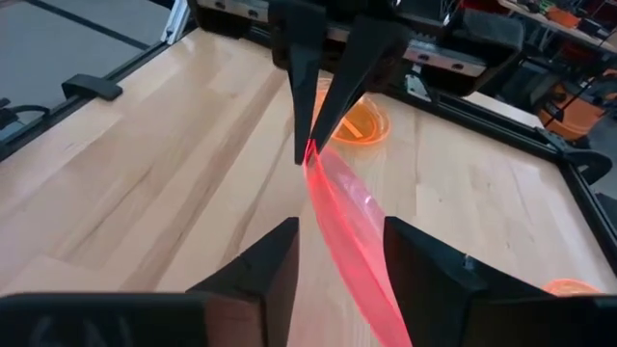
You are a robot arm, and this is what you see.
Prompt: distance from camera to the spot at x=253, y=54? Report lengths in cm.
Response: 53

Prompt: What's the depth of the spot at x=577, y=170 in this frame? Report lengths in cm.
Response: 56

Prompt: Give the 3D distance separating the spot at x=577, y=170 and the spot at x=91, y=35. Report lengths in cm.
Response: 227

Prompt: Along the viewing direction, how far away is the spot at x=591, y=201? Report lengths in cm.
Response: 50

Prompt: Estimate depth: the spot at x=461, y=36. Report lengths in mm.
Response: 159

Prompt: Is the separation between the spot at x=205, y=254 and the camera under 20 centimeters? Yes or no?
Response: No.

